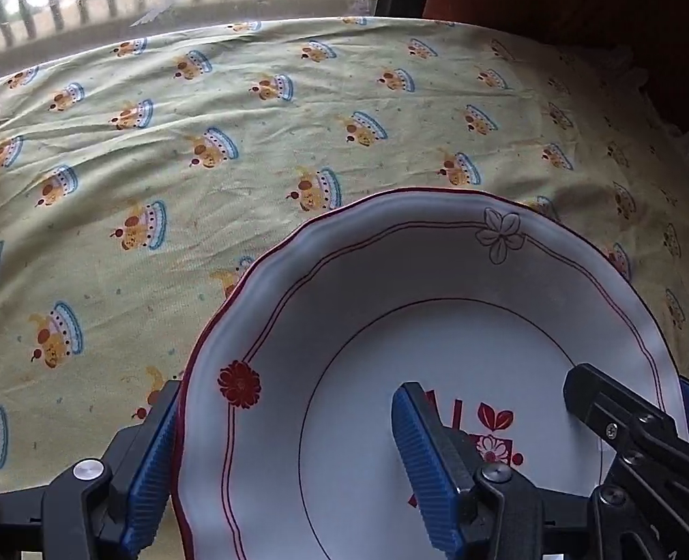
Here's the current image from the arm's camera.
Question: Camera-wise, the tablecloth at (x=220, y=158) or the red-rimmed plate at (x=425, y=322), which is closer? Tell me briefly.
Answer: The red-rimmed plate, it seems.

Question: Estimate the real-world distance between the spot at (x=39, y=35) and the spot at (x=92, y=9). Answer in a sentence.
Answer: The distance is about 30.0 centimeters.

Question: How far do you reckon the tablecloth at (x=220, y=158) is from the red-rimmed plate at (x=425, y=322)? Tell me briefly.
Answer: Roughly 20.1 centimeters in a straight line.

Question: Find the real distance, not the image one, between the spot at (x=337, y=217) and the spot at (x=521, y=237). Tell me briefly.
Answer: Just about 6.9 centimeters.

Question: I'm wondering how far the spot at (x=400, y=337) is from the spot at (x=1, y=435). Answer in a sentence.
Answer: I get 22.0 centimeters.

